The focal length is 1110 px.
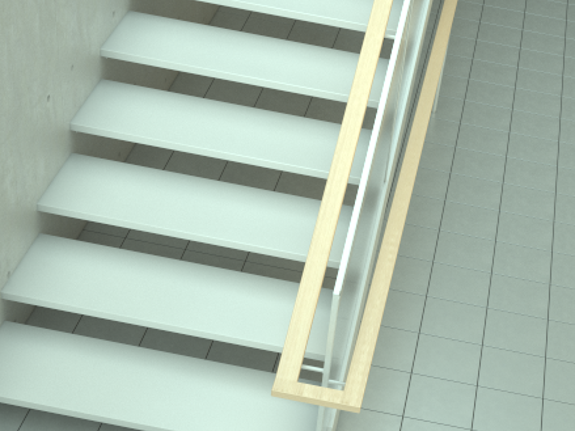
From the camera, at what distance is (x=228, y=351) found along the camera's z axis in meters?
5.36

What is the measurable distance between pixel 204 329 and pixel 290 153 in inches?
43.8

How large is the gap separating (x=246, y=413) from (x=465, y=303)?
5.28ft

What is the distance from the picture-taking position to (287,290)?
5255 mm

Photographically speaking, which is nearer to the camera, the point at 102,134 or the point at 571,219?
the point at 102,134

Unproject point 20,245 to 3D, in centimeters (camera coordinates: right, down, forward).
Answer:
(-121, 15, 524)

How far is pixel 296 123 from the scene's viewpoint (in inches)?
233

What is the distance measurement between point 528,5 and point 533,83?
4.31 feet

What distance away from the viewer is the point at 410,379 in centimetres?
529

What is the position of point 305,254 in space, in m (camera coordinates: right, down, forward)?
(0.08, 0.19, 5.23)

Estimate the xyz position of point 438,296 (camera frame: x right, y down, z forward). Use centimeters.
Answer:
(79, 42, 587)

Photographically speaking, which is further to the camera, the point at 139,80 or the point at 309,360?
the point at 139,80

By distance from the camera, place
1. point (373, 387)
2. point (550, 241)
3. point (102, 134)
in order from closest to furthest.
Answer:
point (373, 387)
point (102, 134)
point (550, 241)

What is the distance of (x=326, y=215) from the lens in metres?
4.39

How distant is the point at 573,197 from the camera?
6.85 m

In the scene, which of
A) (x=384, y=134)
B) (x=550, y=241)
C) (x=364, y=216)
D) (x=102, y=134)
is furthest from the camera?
(x=550, y=241)

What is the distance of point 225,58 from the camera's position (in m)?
6.08

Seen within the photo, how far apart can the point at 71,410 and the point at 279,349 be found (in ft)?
3.05

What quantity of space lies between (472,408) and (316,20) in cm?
227

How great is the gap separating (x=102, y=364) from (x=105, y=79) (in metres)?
1.81

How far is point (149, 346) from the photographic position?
5.34m

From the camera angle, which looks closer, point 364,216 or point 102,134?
point 364,216

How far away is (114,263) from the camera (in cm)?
531
